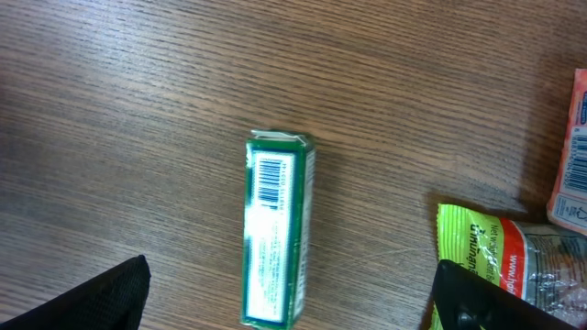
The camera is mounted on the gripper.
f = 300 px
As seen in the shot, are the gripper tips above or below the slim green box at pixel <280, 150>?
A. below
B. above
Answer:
A
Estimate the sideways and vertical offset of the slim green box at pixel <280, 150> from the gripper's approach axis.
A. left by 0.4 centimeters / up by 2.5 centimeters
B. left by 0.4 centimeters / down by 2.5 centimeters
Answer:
A
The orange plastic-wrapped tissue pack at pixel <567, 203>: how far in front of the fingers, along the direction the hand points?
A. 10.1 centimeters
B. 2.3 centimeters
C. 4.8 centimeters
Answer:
C
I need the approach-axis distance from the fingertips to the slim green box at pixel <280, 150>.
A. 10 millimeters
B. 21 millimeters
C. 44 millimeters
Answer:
C
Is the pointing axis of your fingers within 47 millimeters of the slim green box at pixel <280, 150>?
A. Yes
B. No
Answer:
A
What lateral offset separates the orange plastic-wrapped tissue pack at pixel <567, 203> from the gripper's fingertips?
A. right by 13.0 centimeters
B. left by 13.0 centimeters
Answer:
A
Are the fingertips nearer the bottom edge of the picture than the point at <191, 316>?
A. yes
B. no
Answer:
B
